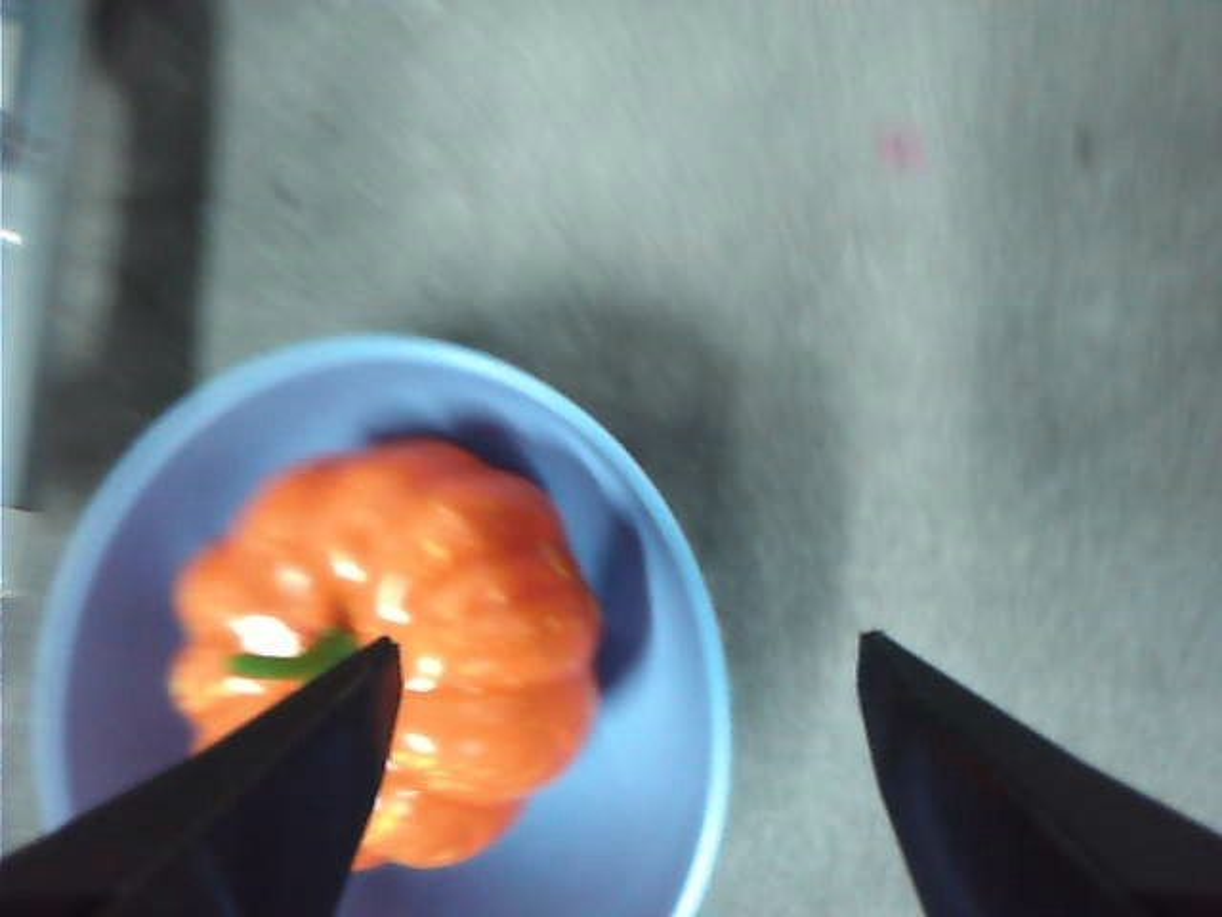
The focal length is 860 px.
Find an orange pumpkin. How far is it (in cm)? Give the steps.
Location: (422, 545)
Endpoints: (248, 505), (543, 783)
Size in pixels = √((543 − 248)² + (783 − 505)²) = 405 px
Physical size ≈ 7.6 cm
Depth = focal length × physical size / size in pixels = 860 × 7.6 / 405 = 16.1 cm
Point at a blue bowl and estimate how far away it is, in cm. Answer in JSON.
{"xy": [617, 839], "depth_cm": 17.4}
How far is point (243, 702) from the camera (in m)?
0.157
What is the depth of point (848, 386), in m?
0.191
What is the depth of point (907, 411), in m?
0.187
